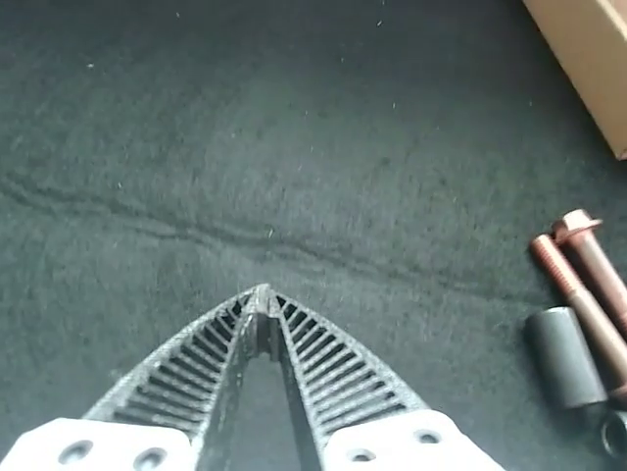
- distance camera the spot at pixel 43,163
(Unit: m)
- Approximately 0.197 m.
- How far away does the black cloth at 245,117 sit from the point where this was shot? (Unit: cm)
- Approximately 21.9 cm.
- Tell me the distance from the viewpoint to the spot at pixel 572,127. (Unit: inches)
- Approximately 9.1 in.
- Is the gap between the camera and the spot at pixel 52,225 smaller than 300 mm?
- Yep.
